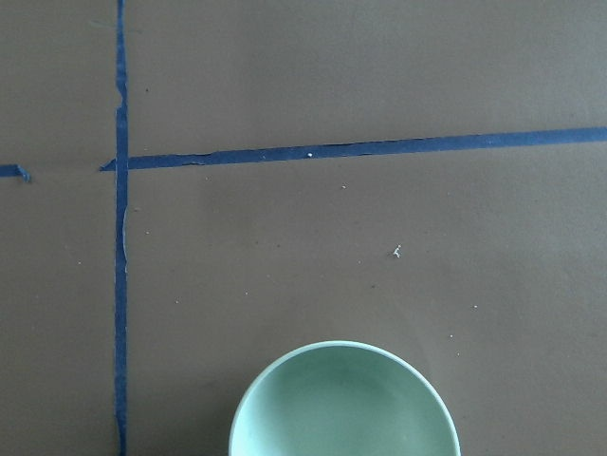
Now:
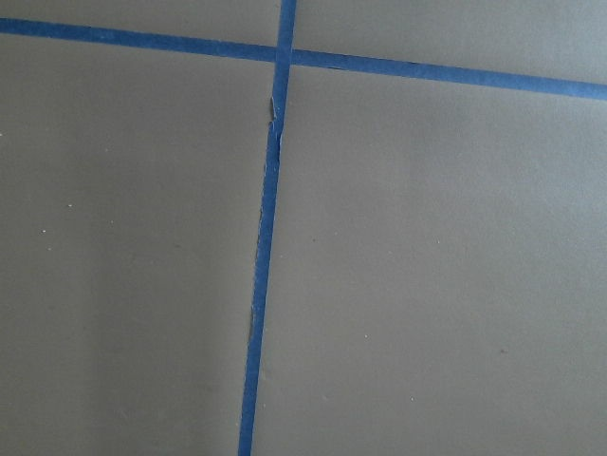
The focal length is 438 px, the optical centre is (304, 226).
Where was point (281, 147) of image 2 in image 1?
out of view
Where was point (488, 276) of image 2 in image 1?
out of view
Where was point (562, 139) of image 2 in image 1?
out of view
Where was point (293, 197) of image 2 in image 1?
out of view
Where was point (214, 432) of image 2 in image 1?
out of view
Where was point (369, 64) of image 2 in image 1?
out of view
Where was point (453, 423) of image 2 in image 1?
out of view
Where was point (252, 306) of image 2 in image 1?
out of view
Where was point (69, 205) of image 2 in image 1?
[476, 307]
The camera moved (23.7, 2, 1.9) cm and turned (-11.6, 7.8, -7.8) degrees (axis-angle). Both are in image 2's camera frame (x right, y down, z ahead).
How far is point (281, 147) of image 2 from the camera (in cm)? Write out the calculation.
Same point in image 1: out of view, so can't triangulate
Estimated depth ≈ 30.3 cm
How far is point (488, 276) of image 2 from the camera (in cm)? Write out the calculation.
Same point in image 1: out of view, so can't triangulate
Estimated depth ≈ 31.7 cm
